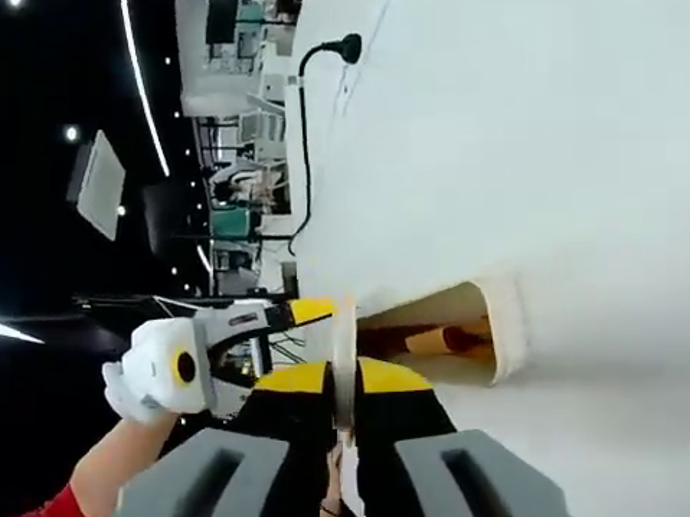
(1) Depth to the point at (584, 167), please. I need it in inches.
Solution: 3.4
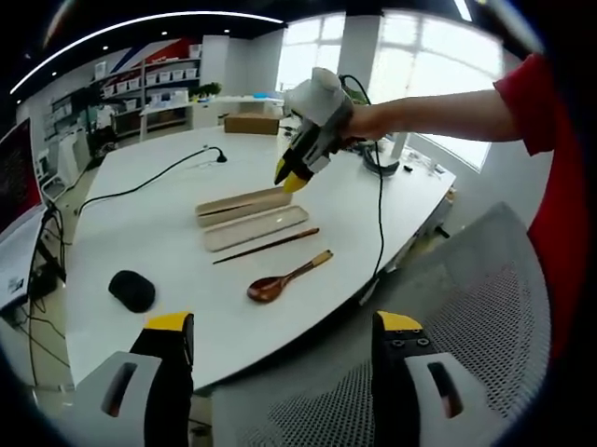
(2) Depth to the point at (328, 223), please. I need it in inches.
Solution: 18.0
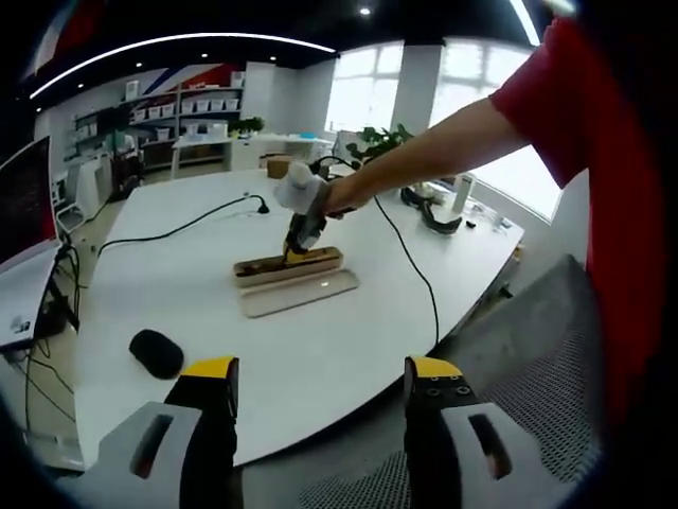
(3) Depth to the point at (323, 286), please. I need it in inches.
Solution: 17.2
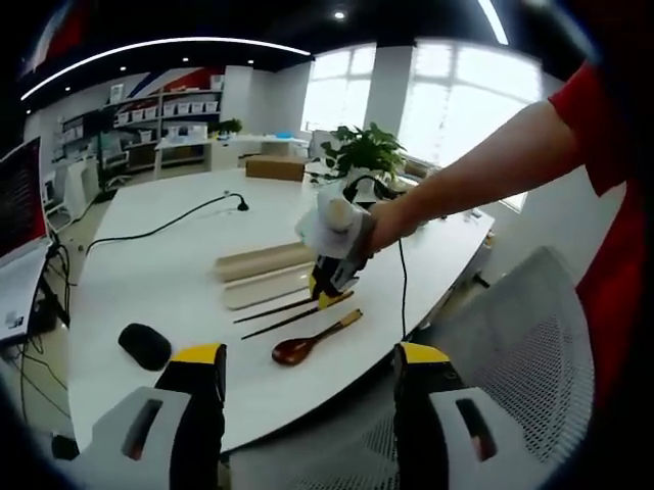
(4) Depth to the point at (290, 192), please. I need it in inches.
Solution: 35.4
